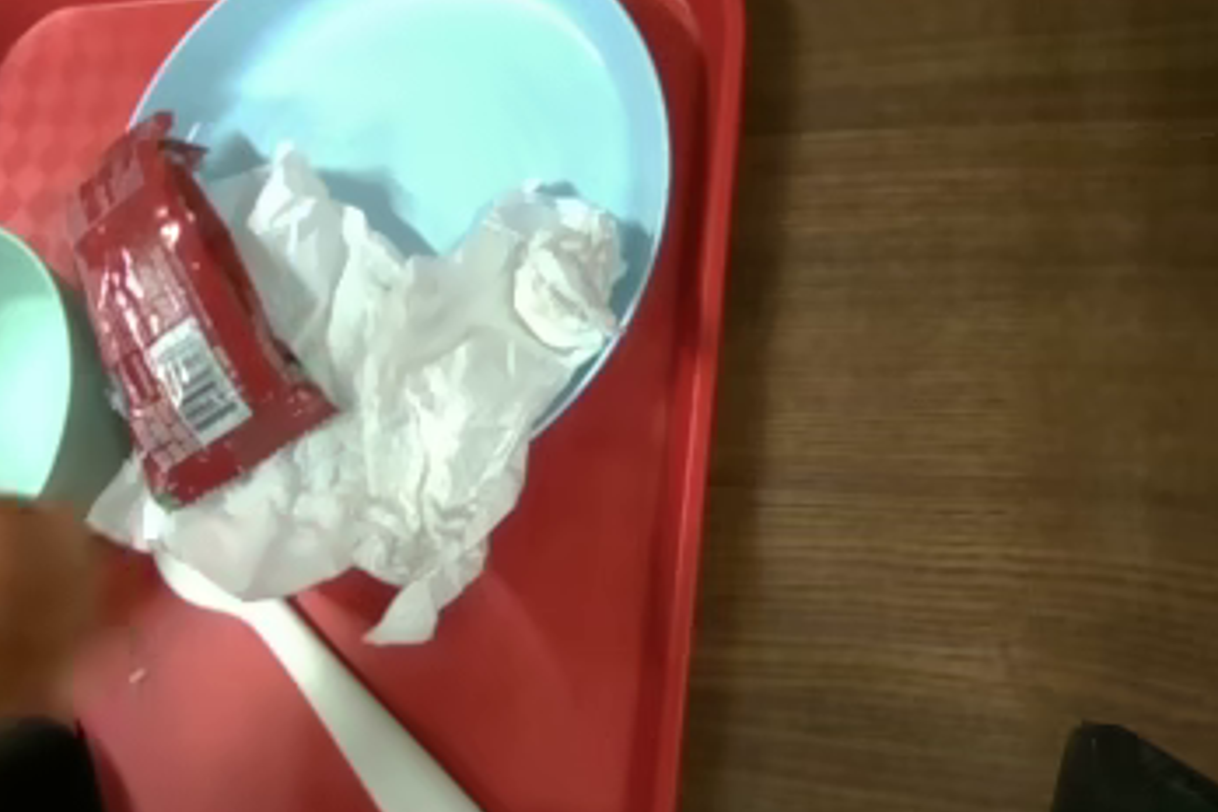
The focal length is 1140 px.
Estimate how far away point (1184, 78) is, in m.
0.288
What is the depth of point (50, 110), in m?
0.409
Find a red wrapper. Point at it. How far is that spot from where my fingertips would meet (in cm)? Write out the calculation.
Where the fingertips would meet: at (563, 775), depth ≈ 9.5 cm
Red wrapper: at (187, 327), depth ≈ 31.3 cm
Forward = object depth - fingertip depth = 31.3 - 9.5 = 21.8 cm
Right of the fingertips ≈ -10.4 cm
Down from the fingertips ≈ -4.3 cm
Total distance = √(forward² + right² + down²) = √(21.8² + (-10.4)² + (-4.3)²) = 24.5 cm
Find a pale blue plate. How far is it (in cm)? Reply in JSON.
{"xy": [407, 50], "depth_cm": 35.9}
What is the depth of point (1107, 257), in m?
0.284
